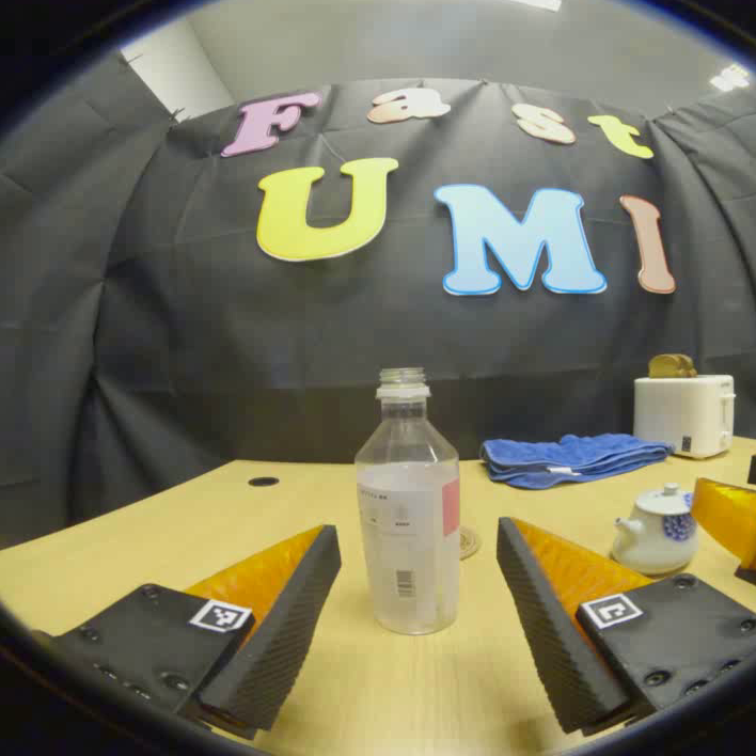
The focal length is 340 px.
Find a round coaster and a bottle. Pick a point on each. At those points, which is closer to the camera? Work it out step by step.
Round coaster: pixel (472, 533), depth ≈ 34.9 cm
Bottle: pixel (405, 458), depth ≈ 17.7 cm
Comparison: 17.7 < 34.9
Closer to the camera: bottle
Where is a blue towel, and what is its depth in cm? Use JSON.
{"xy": [585, 458], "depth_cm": 53.3}
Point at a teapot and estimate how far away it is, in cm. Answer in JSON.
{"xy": [657, 535], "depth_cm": 19.4}
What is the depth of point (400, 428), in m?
0.188
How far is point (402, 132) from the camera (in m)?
0.680
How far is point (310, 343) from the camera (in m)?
0.669
